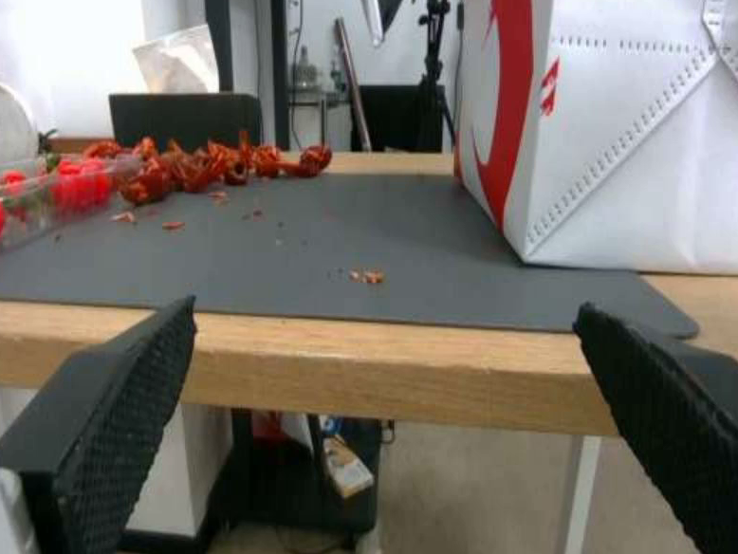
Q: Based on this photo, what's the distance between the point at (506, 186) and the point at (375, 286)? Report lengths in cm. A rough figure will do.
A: Around 11 centimetres
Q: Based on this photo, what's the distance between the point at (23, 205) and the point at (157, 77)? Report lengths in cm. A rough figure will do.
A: Around 50 centimetres
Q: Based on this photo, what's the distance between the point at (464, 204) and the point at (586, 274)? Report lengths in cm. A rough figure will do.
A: Around 18 centimetres
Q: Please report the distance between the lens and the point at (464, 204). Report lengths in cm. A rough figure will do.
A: Around 44 centimetres
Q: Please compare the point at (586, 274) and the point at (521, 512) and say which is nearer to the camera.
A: The point at (586, 274)
